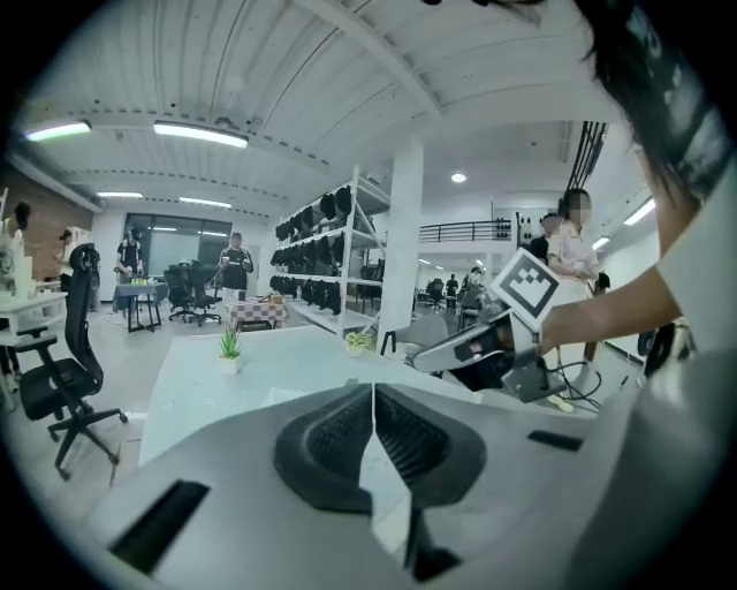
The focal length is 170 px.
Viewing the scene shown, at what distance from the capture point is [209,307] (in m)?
2.70

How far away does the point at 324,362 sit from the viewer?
19.94 inches

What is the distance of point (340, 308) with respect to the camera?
1410 millimetres

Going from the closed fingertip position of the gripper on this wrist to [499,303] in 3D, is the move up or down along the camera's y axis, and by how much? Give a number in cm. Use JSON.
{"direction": "up", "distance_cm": 4.4}

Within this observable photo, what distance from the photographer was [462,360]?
17.5 centimetres

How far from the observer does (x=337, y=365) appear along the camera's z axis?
19.47 inches

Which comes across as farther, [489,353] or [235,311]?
[235,311]

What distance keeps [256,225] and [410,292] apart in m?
5.04

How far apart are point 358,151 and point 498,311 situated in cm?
293.7

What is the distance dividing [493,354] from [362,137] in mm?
2763

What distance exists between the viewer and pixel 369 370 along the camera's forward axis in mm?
491

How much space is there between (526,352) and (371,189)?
1754 mm

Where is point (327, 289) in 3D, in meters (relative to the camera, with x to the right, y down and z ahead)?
(-0.373, -0.050, 1.514)

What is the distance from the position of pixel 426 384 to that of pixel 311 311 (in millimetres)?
1601

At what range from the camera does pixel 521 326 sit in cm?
13.7

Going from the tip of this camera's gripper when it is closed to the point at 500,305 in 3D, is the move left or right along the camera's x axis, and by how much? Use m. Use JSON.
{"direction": "right", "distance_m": 0.135}

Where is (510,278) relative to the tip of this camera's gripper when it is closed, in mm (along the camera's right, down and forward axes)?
(138, -71, 41)

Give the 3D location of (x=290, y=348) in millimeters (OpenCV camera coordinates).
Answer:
(-278, 187, 567)

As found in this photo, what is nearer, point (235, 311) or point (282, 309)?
point (235, 311)

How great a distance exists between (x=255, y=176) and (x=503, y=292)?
13.901 ft

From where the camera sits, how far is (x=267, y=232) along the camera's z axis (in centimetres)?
459.2

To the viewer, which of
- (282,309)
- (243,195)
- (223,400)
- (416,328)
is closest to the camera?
(223,400)

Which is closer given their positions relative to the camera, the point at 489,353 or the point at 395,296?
the point at 489,353

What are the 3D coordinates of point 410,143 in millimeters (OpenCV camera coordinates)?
(434, -1622, 1476)

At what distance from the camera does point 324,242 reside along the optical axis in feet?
5.14

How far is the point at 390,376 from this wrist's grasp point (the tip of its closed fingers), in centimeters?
40.1

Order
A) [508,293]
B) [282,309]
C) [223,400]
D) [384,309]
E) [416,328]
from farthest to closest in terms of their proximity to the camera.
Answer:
1. [282,309]
2. [384,309]
3. [416,328]
4. [223,400]
5. [508,293]
